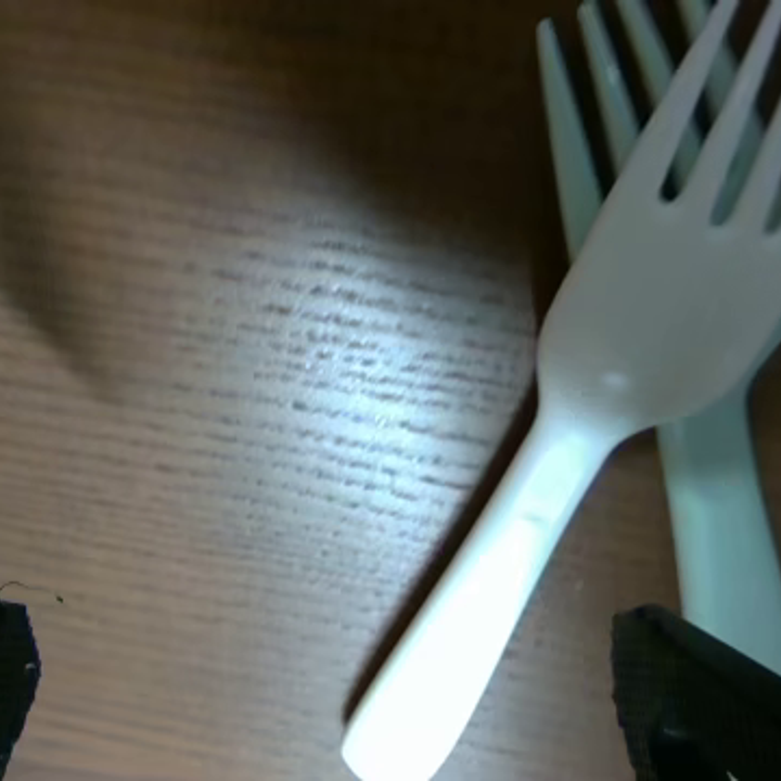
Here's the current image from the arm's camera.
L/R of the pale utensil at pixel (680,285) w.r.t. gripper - right
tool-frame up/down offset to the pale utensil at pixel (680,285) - up by 4.6 cm
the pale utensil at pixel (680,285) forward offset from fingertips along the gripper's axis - 1.2 cm
